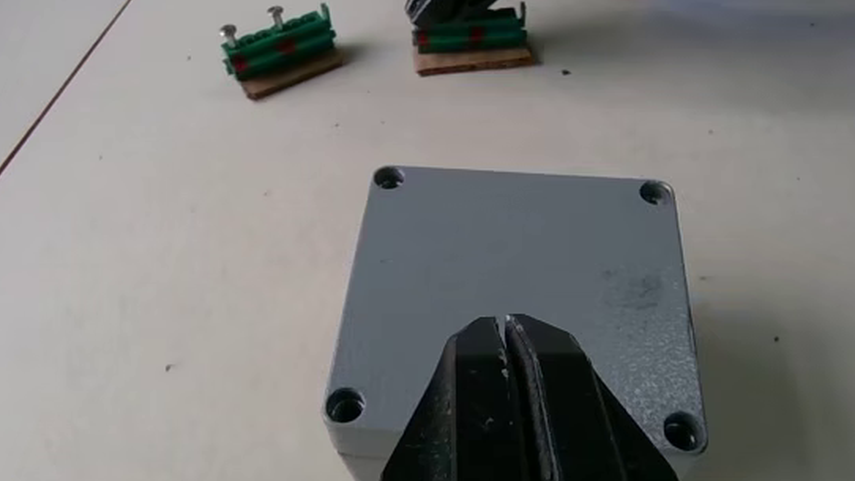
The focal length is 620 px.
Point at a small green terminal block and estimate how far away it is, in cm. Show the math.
Position in the image: (497, 29)
Opposite edges: (415, 46), (523, 24)
Size in the image = √((523 − 415)² + (46 − 24)²) = 110 px
Real size ≈ 4.7 cm
Distance = focal length × real size / size in the image = 620 × 4.7 / 110 = 26.5 cm
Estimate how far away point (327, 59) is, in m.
0.267
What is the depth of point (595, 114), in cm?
24.9
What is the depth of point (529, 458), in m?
0.067
